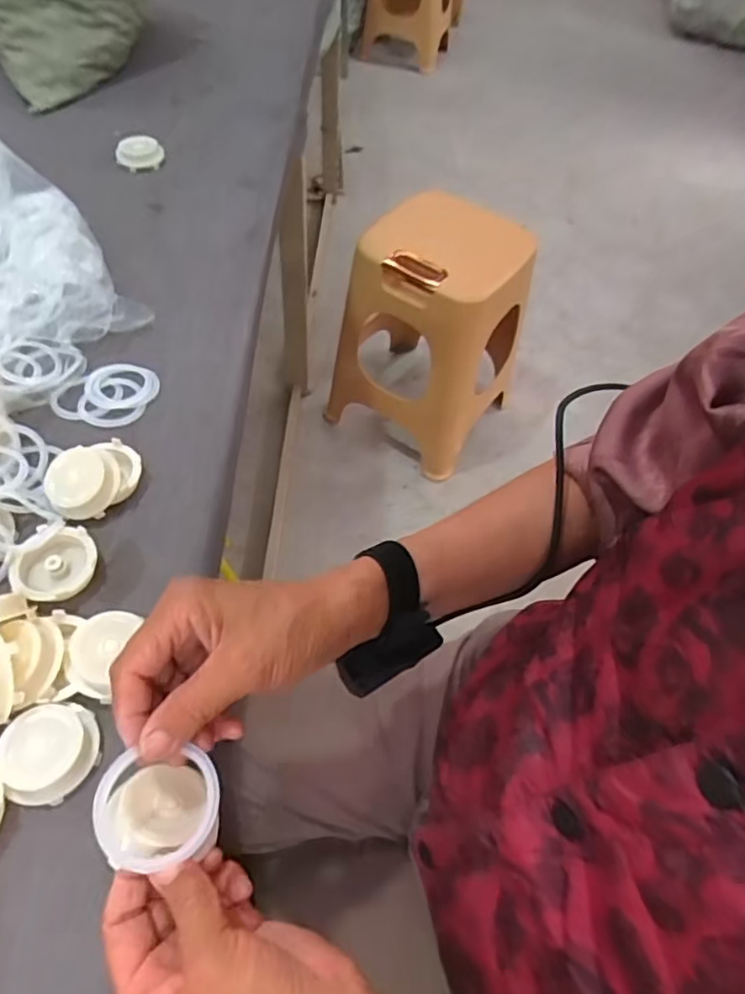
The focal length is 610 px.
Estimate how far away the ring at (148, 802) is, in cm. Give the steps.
Endpoints: (135, 750), (136, 874)
Actual span ≈ 5.9 cm
Apparent span = √((136 - 135)² + (874 - 750)²) = 124 px
Depth = focal length · actual span / apparent span = 610 · 5.9 / 124 = 29.0 cm
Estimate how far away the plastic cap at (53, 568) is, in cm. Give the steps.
Endpoints: (10, 562), (97, 562)
Actual span ≈ 6.3 cm
Apparent span = 97 - 10 = 87 px
Depth = focal length · actual span / apparent span = 610 · 6.3 / 87 = 44.2 cm
